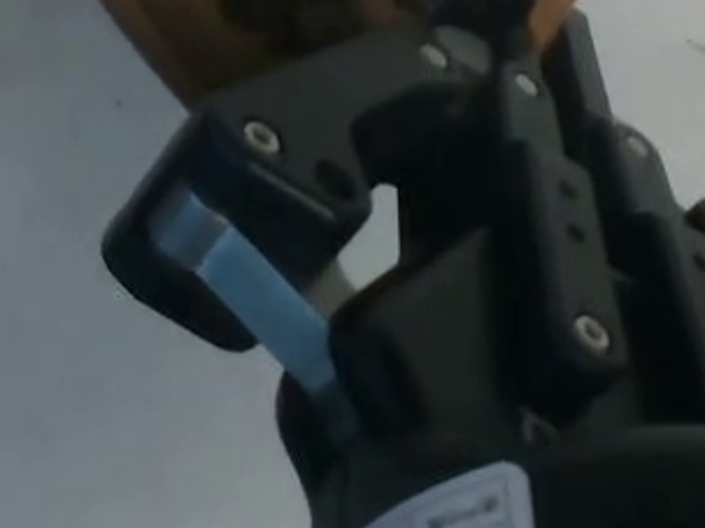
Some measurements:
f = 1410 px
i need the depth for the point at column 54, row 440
About 51.7 centimeters
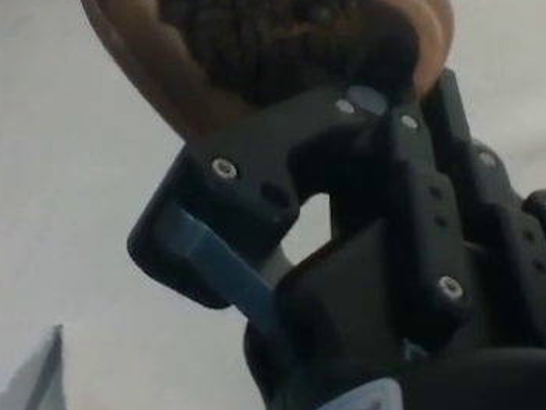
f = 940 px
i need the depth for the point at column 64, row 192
About 47.9 centimeters
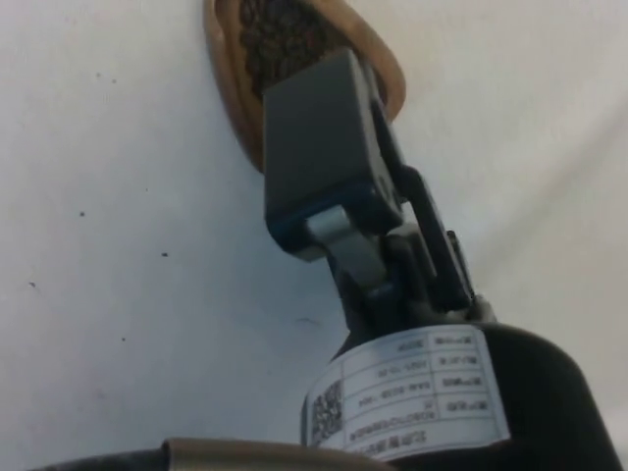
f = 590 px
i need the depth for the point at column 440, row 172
About 31.0 centimeters
